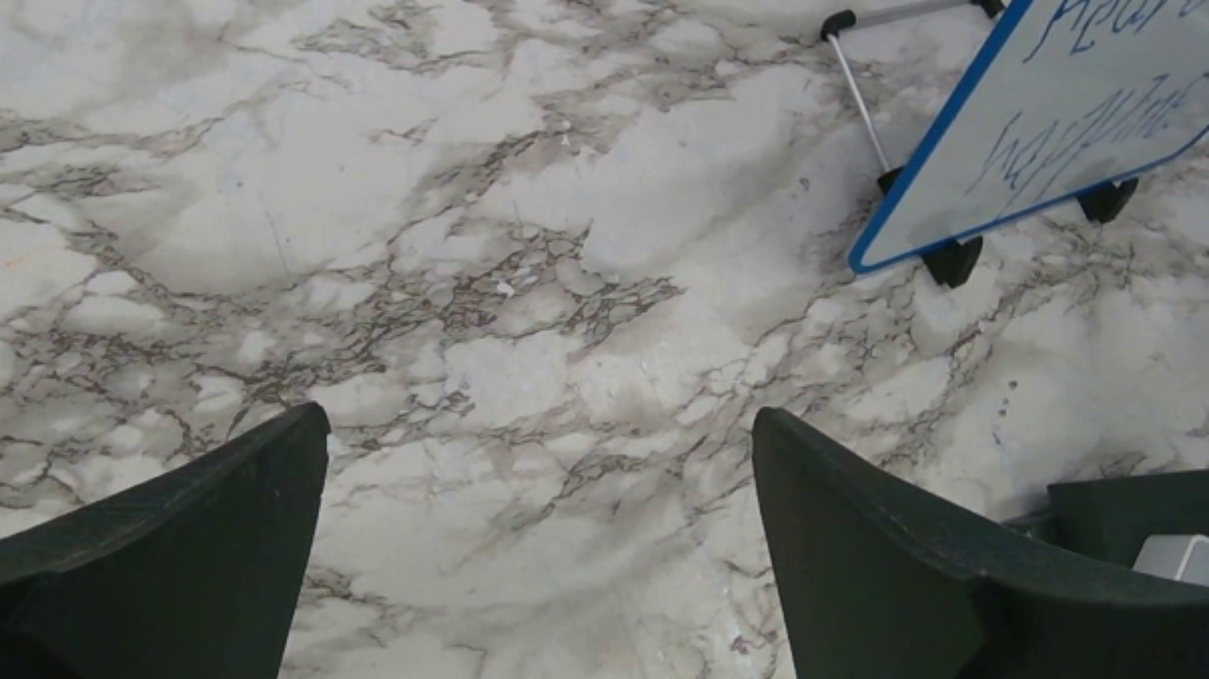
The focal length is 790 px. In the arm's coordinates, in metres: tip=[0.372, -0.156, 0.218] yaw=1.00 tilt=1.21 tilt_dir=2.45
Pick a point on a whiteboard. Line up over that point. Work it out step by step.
Whiteboard: at (1081, 95)
Where the gripper would land: (416, 512)
Gap right in the picture: about 0.281 m
Gap up in the picture: about 0.185 m
Picture right, in the arm's axes = (cos(yaw), sin(yaw)) = (cos(1.00), sin(1.00)) = (0.540, 0.841)
Picture up, in the arm's axes = (-sin(yaw), cos(yaw)) = (-0.841, 0.540)
Move = gap right * picture right + gap up * picture up = 0.281 * (0.540, 0.841) + 0.185 * (-0.841, 0.540) = (-0.004, 0.336) m
New position = tip + move = (0.372, -0.156) + (-0.004, 0.336) = (0.368, 0.180) m
Length of the move = sqrt((-0.004)^2 + 0.336^2) = 0.336 m
Lined up to begin with (within 0.02 m)? 0.336 >= 0.02, so no
